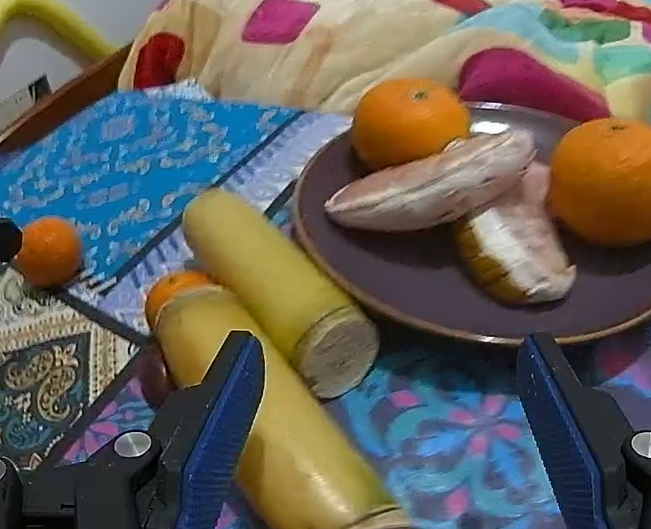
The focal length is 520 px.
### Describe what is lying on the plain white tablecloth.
The cloth isn't plain white but colorful and patterned, and on it are a plate of fruit, thick yellowish stalks and some loose orange fruit.

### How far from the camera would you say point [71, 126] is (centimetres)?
38.6

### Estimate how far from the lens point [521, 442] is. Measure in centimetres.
16.6

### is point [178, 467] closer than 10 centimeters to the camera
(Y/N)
Y

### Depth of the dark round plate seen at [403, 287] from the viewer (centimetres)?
21.2

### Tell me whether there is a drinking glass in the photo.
No, there is no drinking glass in view.

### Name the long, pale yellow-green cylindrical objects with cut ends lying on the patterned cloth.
They look like cut pieces of sugarcane or a similar plant stalk.

